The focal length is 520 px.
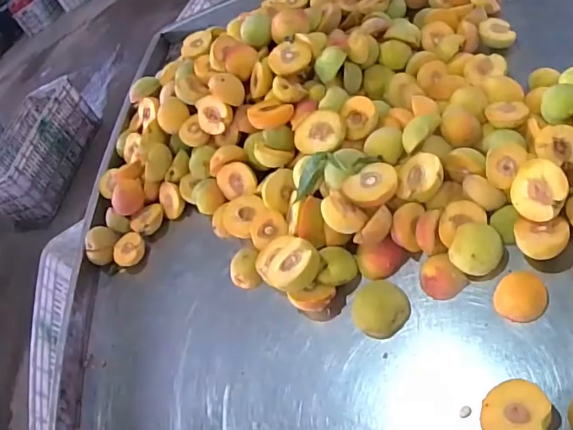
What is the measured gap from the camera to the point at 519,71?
816 millimetres

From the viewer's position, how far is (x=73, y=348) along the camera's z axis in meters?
0.82

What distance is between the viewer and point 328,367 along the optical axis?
0.62 meters

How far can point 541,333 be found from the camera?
0.51m

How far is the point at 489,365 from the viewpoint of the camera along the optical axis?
1.720ft

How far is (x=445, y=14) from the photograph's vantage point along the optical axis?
0.83 meters

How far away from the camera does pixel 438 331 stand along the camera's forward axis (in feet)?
1.88

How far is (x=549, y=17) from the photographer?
31.90 inches

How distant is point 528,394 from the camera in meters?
0.45
